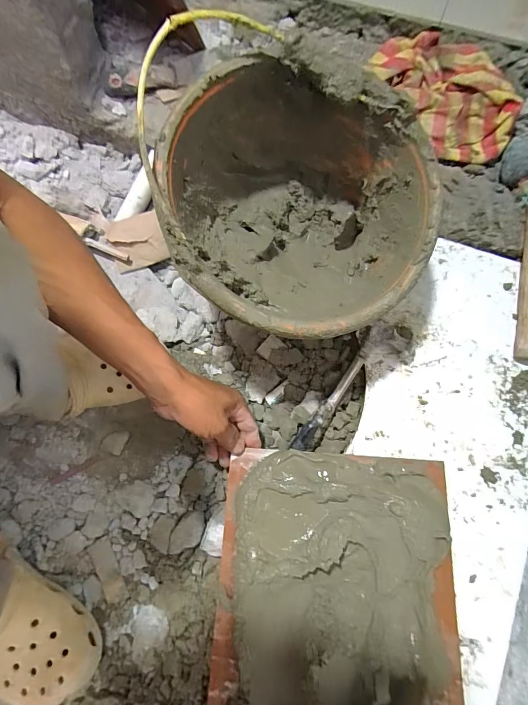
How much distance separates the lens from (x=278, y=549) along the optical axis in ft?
1.254

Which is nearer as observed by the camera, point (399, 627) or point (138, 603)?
point (399, 627)

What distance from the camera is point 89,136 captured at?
0.586 m

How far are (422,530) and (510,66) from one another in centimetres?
67.6

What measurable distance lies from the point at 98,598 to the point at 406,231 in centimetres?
57.6

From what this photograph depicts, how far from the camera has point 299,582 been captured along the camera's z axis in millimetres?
376

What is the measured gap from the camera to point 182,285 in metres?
0.543

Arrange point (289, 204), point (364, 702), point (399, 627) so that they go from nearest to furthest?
1. point (364, 702)
2. point (399, 627)
3. point (289, 204)

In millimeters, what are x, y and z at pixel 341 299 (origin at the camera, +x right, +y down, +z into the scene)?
(87, -60, 395)

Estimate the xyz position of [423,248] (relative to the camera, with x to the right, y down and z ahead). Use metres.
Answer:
(0.152, -0.099, 0.335)

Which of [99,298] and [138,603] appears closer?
[99,298]

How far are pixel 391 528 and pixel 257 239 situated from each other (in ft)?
1.188

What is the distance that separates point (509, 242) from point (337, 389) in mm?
311

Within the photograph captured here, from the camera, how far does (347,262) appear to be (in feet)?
1.436

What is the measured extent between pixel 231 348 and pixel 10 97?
547 mm

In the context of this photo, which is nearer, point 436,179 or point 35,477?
point 436,179

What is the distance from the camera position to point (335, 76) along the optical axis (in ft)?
1.109

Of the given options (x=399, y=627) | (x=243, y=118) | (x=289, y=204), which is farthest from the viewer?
(x=289, y=204)

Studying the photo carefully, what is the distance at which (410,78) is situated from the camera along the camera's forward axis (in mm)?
539

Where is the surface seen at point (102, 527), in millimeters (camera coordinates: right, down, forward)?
(-222, 240, 481)

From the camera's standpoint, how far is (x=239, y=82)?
35.8 cm

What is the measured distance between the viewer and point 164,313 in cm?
53.1

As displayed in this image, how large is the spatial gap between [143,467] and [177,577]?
0.147 meters
